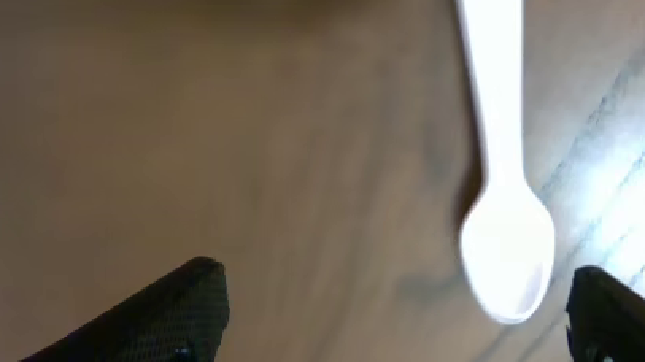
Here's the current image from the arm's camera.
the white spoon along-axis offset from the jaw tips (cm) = 8.6
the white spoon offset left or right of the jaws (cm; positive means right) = 4.2
